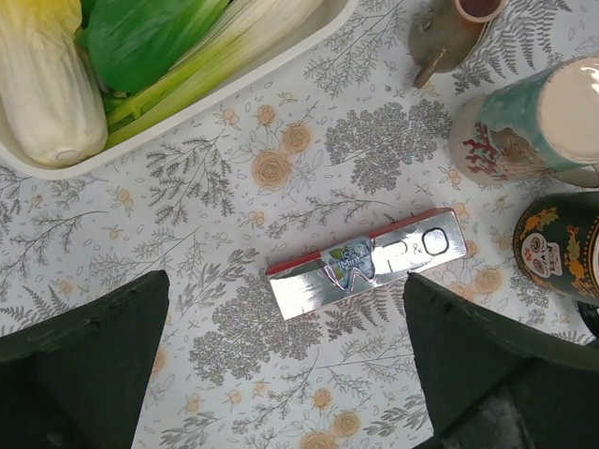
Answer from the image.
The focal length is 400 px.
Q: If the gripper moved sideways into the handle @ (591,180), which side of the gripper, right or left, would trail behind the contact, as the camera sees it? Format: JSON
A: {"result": "left"}
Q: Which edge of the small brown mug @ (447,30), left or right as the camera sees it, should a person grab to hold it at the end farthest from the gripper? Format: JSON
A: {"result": "right"}
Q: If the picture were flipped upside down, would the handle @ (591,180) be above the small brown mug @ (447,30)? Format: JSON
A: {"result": "yes"}
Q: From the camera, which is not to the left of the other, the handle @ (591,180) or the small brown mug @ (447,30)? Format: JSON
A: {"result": "the handle"}
